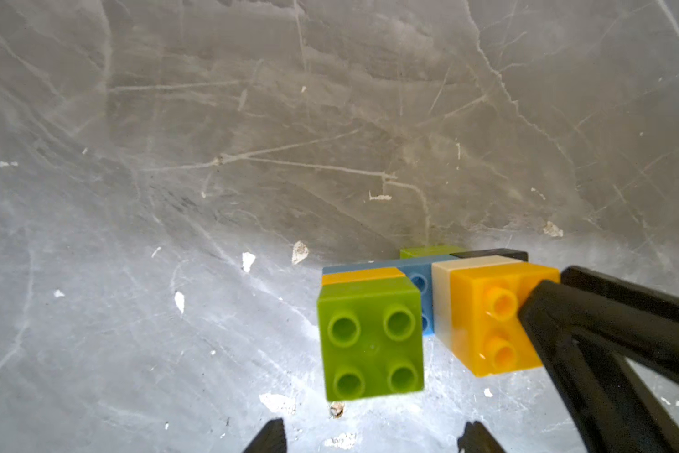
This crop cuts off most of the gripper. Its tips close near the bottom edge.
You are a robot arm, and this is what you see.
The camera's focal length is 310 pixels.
**Question:** Estimate the vertical offset, in the end effector's frame, from the end-effector axis to the yellow brick at 492,346. Reply in plain English.
**Answer:** Looking through the wrist camera, the vertical separation between the gripper's forward line and the yellow brick at 492,346 is 2.2cm up.

**Question:** What distance is the green brick at 368,312 from the robot's fingertips? Reply in plain English.
**Answer:** The separation between the fingertips and the green brick at 368,312 measures 3.7cm.

**Question:** Does the yellow brick at 492,346 sit on the left-hand side of the gripper in this picture?
**Answer:** no

**Question:** How far in front of the end effector tip, along its axis, is the yellow brick at 492,346? Reply in plain English.
**Answer:** Projected onto the approach axis, the distance from the fingertips to the yellow brick at 492,346 comes to 1.5cm.

